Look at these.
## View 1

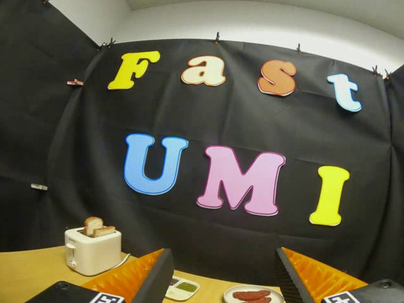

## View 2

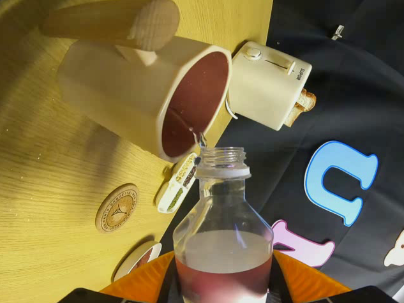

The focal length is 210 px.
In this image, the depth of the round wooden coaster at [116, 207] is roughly 10.2 in.
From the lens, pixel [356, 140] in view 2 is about 26.8 in away.
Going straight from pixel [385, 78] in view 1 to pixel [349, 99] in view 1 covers 17.1 in.
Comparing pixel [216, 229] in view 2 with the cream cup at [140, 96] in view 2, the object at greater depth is pixel [216, 229] in view 2.
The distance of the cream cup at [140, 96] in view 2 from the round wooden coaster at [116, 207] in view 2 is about 9.0 in.
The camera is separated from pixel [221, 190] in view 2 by 4.3 in.
